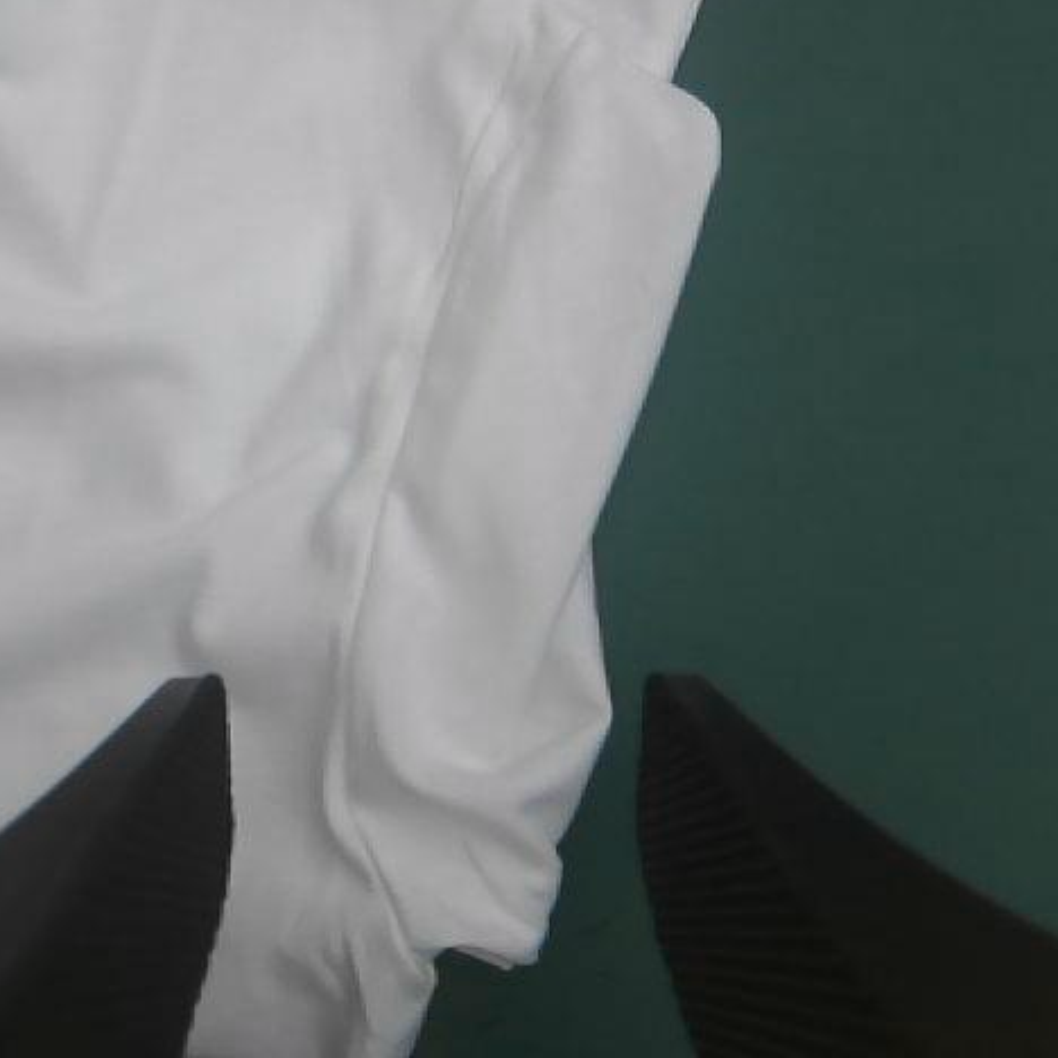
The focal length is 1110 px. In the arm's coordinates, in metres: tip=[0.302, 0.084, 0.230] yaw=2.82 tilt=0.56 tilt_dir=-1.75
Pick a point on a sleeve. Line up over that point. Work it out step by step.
Sleeve: at (473, 729)
Where the gripper would land: (469, 718)
Offset right in the picture ≈ 0.001 m
Offset up in the picture ≈ -0.002 m
Picture right, in the arm's axes = (cos(yaw), sin(yaw)) = (cos(2.82), sin(2.82)) = (-0.949, 0.316)
Picture up, in the arm's axes = (-sin(yaw), cos(yaw)) = (-0.316, -0.949)
Move = offset right · picture right + offset up · picture up = 0.001 · (-0.949, 0.316) + (-0.002) · (-0.316, -0.949) = (0.000, 0.002) m
Target = tip + move = (0.302, 0.084) + (0.000, 0.002) = (0.302, 0.086) m
Distance to move = √(0.000² + 0.002²) = 0.002 m
Already lined up (within 0.02 m)? 0.002 < 0.02, so yes
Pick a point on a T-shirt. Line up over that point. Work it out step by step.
T-shirt: at (168, 324)
Where the gripper would land: (469, 718)
Offset right in the picture ≈ -0.079 m
Offset up in the picture ≈ 0.098 m
Picture right, in the arm's axes = (cos(yaw), sin(yaw)) = (cos(2.82), sin(2.82)) = (-0.949, 0.316)
Picture up, in the arm's axes = (-sin(yaw), cos(yaw)) = (-0.316, -0.949)
Move = offset right · picture right + offset up · picture up = -0.079 · (-0.949, 0.316) + 0.098 · (-0.316, -0.949) = (0.044, -0.118) m
Target = tip + move = (0.302, 0.084) + (0.044, -0.118) = (0.346, -0.034) m
Distance to move = √(0.044² + (-0.118)²) = 0.126 m
Already lined up (within 0.02 m)? 0.126 ≥ 0.02, so no
